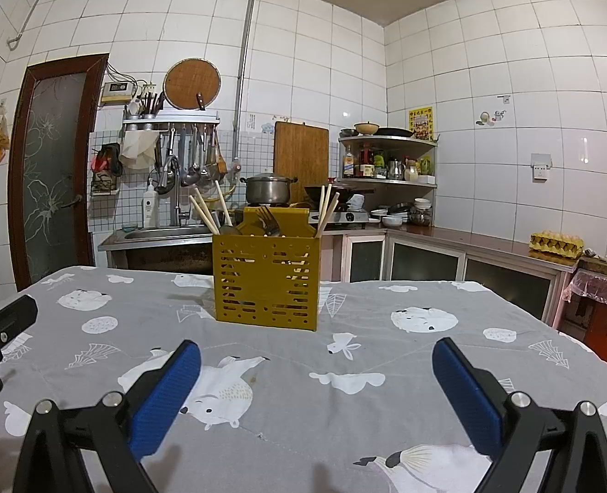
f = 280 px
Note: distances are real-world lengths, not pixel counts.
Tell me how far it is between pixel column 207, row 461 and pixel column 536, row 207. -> I get 1.88 metres.
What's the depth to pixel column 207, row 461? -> It's roughly 0.15 metres from the lens.
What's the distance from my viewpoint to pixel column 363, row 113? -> Somewhere near 2.16 metres.
